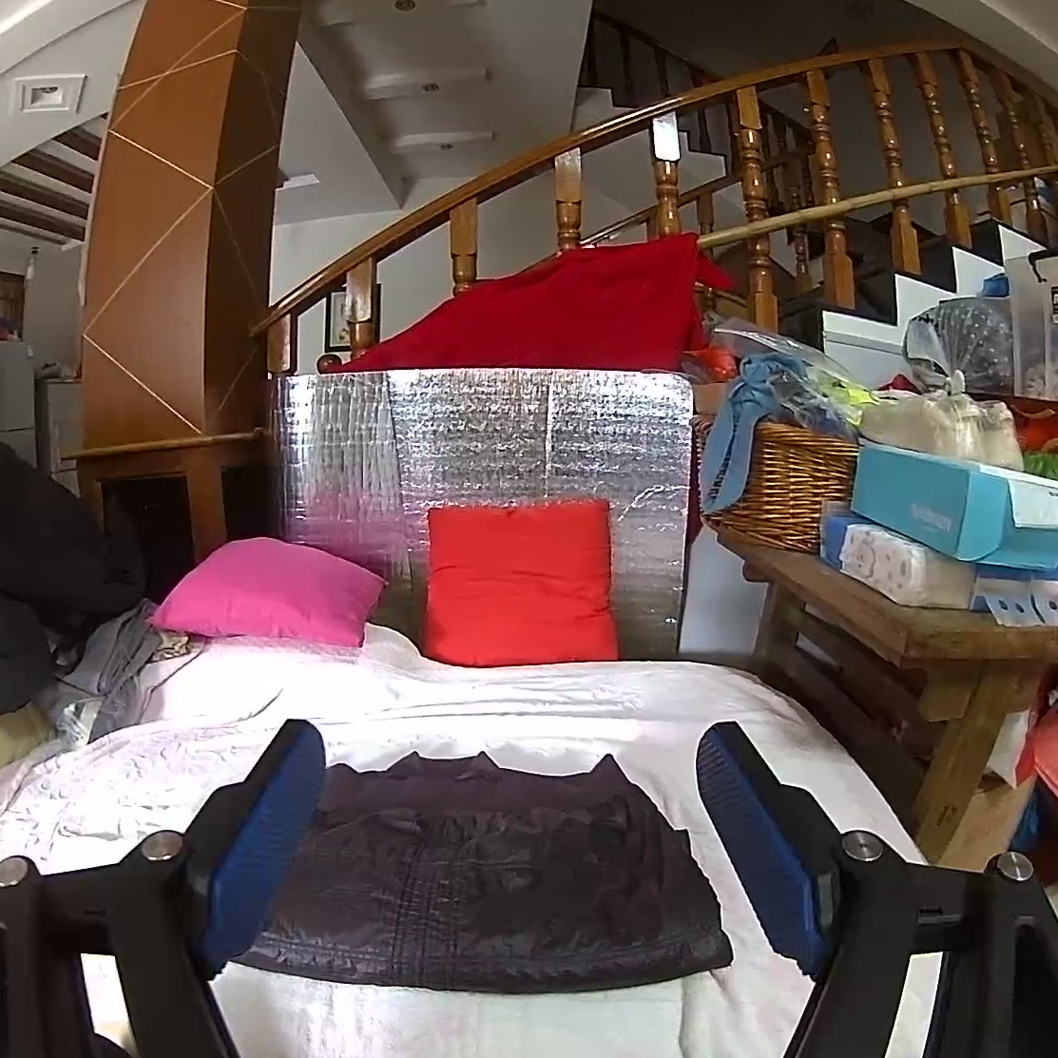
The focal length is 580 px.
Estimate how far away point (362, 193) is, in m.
3.656
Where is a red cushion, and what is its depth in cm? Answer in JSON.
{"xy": [520, 586], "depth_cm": 120.3}
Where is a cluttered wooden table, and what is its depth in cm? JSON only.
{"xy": [971, 619], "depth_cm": 56.7}
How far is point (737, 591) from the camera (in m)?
1.372
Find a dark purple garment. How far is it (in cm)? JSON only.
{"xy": [487, 875], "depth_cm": 48.5}
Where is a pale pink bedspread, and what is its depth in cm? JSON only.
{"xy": [116, 799], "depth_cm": 59.7}
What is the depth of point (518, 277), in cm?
122.8
